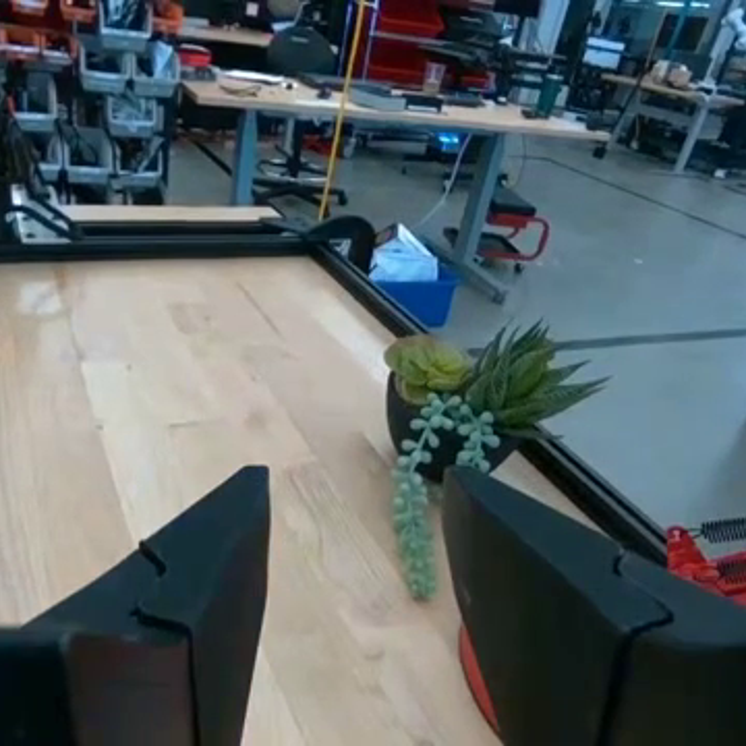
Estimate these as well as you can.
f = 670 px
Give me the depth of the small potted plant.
0.424 m from the camera.

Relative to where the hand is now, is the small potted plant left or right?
Should be right.

